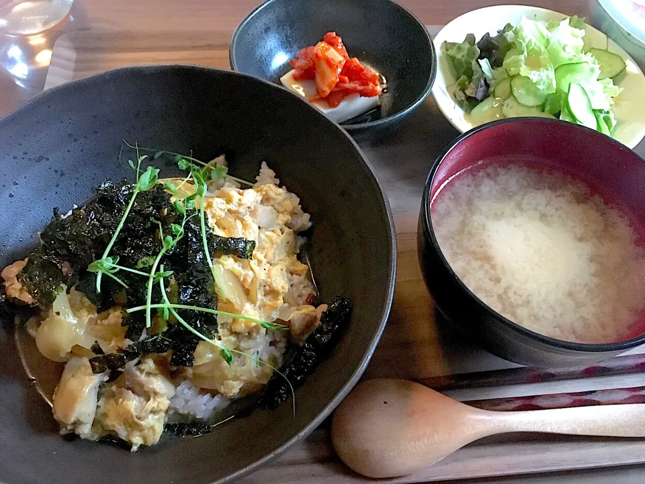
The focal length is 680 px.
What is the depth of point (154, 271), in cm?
28.1
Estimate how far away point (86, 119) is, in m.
0.332
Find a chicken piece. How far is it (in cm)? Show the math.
Location: (136, 403)
Edges: (116, 435), (163, 360)
Apparent span = √((163 − 116)² + (435 − 360)²) = 89 px
Actual span ≈ 3.7 cm
Depth = focal length × actual span / apparent span = 680 × 3.7 / 89 = 28.3 cm
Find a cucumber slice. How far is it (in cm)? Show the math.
Location: (521, 109)
Edges: (502, 105), (553, 116)
Apparent span = √((553 − 502)² + (116 − 105)²) = 52 px
Actual span ≈ 3.3 cm
Depth = focal length × actual span / apparent span = 680 × 3.3 / 52 = 43.2 cm
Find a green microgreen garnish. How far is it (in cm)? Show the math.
Location: (138, 187)
Edges: (97, 292), (146, 156)
Apparent span = √((146 − 97)² + (292 − 156)²) = 145 px
Actual span ≈ 6.2 cm
Depth = focal length × actual span / apparent span = 680 × 6.2 / 145 = 29.1 cm
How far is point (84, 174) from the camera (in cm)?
34.4
